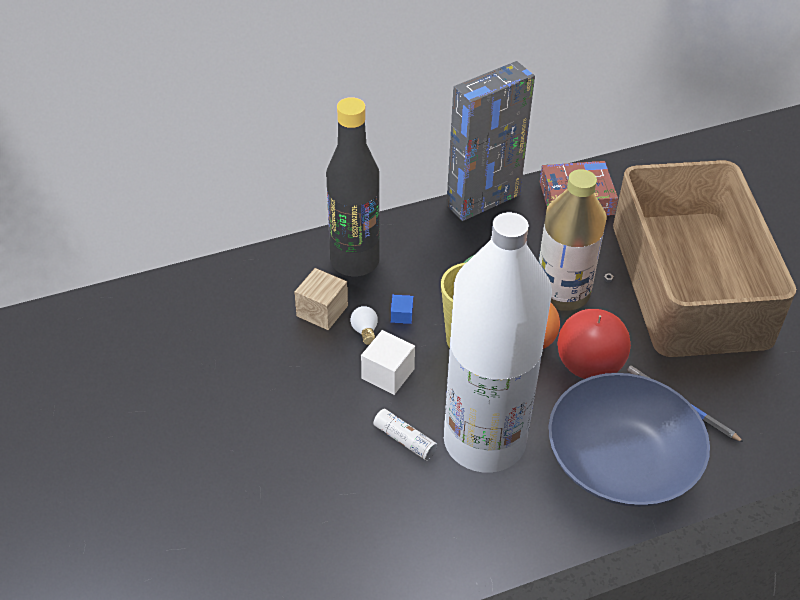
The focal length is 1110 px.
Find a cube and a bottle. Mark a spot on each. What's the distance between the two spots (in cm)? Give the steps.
Cube: pixel (321, 298), depth ≈ 124.6 cm
Bottle: pixel (573, 241), depth ≈ 121.3 cm
Gap in the image plane ≈ 28.5 cm
Depth gap = 124.6 − 121.3 = 3.3 cm
Straight-line distance = √(gap in the image plane² + depth gap²) = √(28.5² + 3.3²) = 28.7 cm
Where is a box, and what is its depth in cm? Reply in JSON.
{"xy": [488, 139], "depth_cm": 131.9}
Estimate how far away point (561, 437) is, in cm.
115.1
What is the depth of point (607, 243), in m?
1.372
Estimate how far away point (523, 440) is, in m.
1.133
